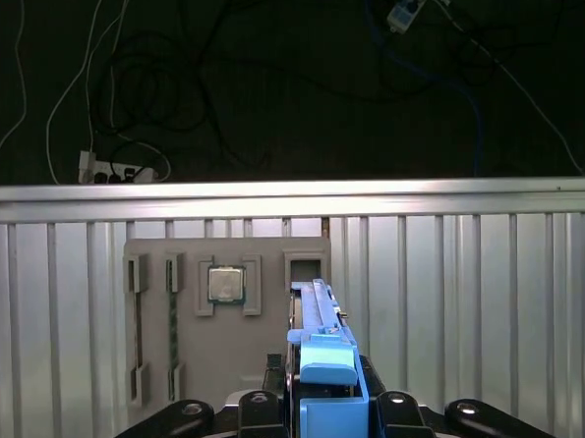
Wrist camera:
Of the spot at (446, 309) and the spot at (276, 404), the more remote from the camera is the spot at (446, 309).
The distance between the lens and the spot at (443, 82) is 120.9 centimeters.
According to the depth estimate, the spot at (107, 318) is 39.4 centimeters from the camera.
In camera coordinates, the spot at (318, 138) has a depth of 121.0 centimeters.
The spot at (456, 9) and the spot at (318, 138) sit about 59.4 centimeters from each other.
